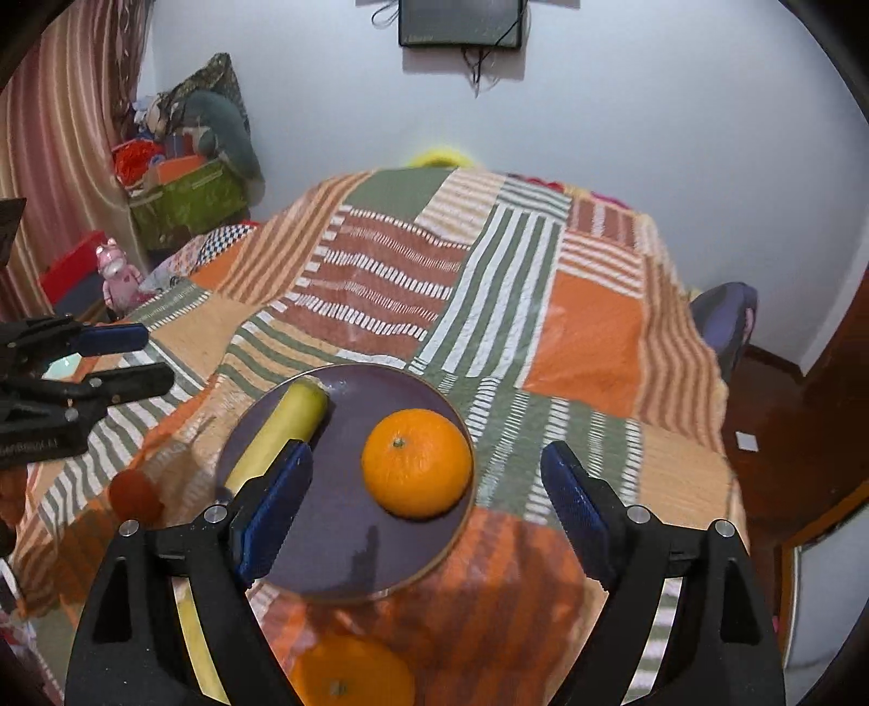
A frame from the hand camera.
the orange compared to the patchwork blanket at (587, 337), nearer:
orange
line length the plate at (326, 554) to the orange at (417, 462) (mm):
86
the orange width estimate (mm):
67
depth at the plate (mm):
178
